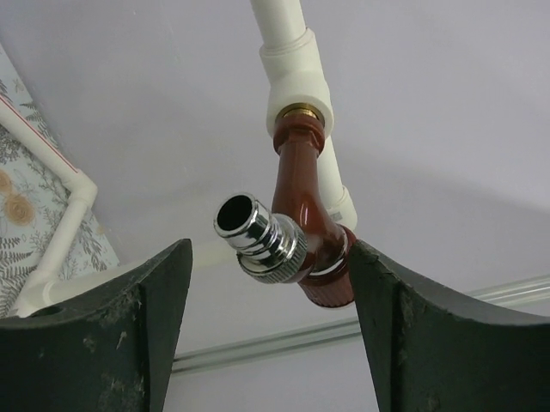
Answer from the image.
Is the gripper pointing at the reddish-brown faucet tightly enough, meaning within 0.05 metres? (yes/no)
Yes.
how much further forward from the jaw tips to the reddish-brown faucet
Give it in m. Digits only.
0.056
